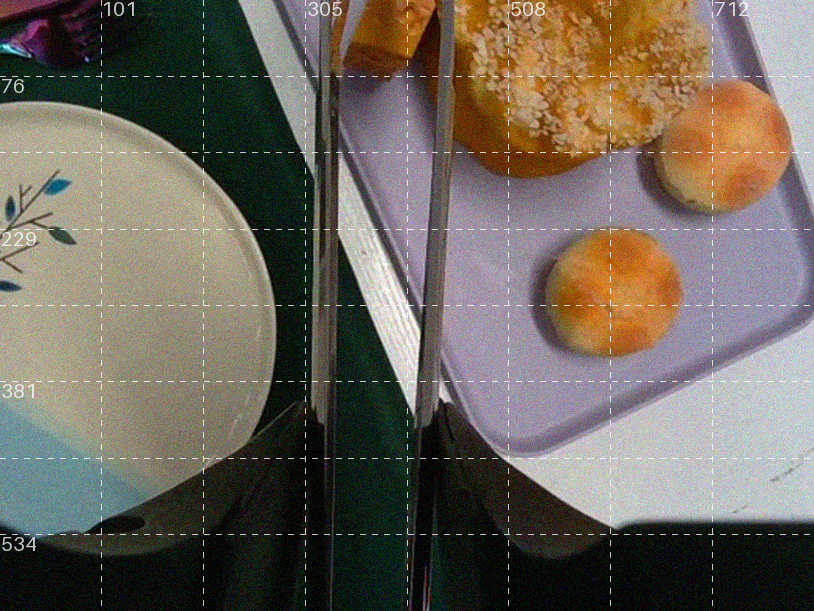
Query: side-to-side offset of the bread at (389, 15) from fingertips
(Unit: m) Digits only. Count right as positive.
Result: +0.001
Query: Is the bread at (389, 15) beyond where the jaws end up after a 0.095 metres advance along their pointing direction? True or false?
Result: True
